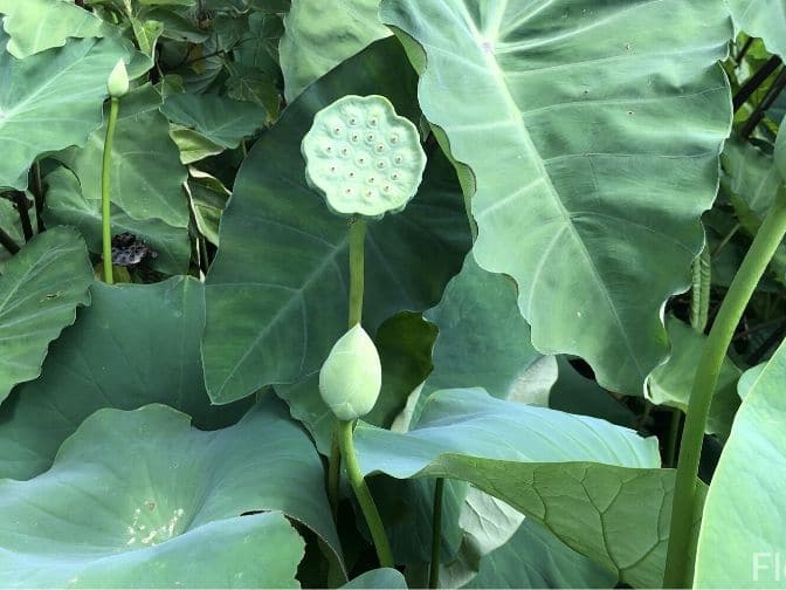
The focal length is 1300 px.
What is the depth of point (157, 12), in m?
1.744
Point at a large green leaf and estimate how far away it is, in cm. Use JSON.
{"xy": [311, 247], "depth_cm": 126.0}
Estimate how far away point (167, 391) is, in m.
1.332
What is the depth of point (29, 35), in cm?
147.6
